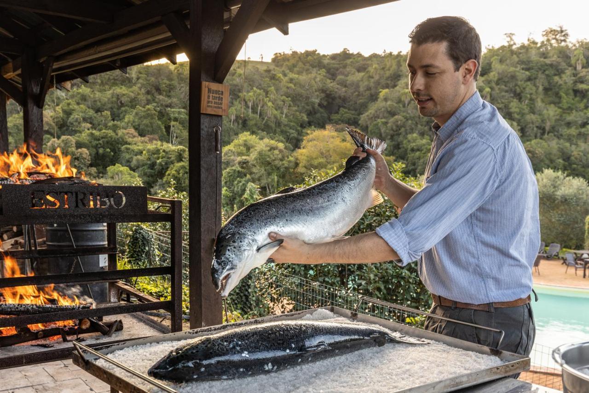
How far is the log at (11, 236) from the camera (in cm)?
726.2
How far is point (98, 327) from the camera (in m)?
4.449
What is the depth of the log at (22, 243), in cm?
697.7
